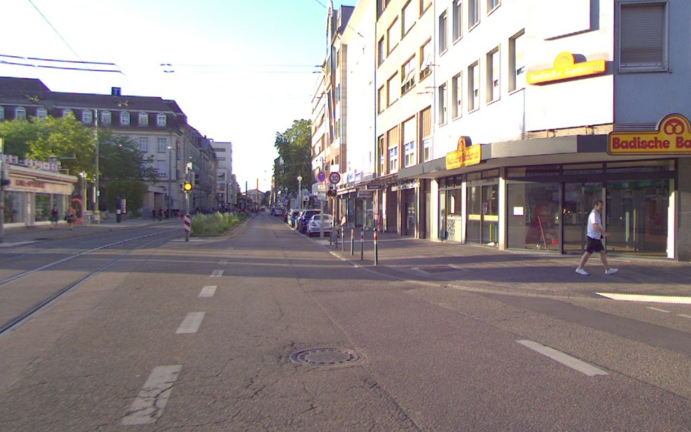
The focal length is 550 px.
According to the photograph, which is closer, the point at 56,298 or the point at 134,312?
the point at 134,312

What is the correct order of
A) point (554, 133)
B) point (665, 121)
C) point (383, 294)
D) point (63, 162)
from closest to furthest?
point (383, 294) < point (665, 121) < point (554, 133) < point (63, 162)

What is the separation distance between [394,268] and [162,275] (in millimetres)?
5519

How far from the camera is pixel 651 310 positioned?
8012 millimetres

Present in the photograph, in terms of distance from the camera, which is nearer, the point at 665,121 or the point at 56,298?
the point at 56,298

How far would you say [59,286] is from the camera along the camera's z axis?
36.9 feet

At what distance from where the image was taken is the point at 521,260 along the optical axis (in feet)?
47.7

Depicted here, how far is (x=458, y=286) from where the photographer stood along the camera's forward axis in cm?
1095

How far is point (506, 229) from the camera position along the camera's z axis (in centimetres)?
1756

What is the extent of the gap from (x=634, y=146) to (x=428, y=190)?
15.3 metres

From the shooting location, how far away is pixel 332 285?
11.1 meters

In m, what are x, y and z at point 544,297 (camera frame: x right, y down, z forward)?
(3.55, 1.39, 9.53)

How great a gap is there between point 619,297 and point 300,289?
5874 mm

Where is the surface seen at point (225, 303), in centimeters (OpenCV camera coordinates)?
(-189, 134, 904)

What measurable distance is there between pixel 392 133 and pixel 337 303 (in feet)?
86.3

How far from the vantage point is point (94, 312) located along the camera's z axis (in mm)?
8389

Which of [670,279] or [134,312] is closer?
[134,312]

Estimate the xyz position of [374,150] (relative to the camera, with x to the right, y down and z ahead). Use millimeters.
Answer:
(2107, -4367, 38422)

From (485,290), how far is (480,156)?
574 centimetres

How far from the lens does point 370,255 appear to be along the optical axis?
1827 centimetres

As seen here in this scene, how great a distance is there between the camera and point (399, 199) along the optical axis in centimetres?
3186

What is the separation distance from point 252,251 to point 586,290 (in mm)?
12707

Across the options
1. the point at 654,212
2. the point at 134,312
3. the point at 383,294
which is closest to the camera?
the point at 134,312
